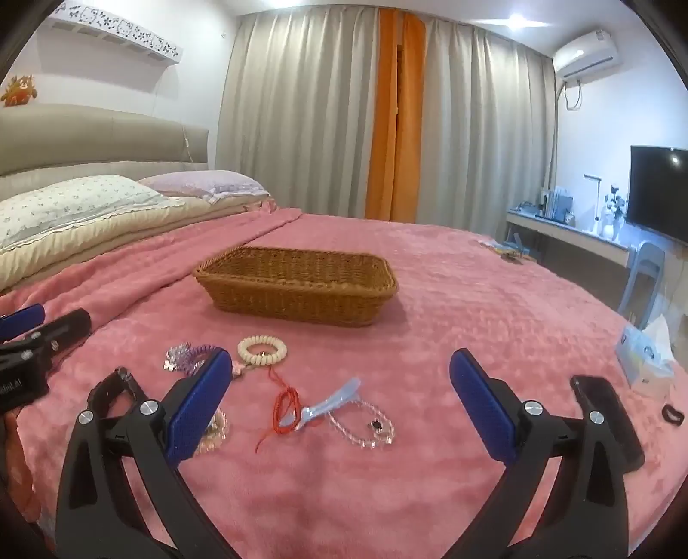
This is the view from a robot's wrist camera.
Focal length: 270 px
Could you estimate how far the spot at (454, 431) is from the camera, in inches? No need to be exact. 7 in
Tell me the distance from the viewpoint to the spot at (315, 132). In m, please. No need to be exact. 1.90 m
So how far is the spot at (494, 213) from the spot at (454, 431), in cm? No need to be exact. 230 cm
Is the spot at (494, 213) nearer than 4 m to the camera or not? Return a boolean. True
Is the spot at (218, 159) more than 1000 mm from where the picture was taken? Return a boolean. True
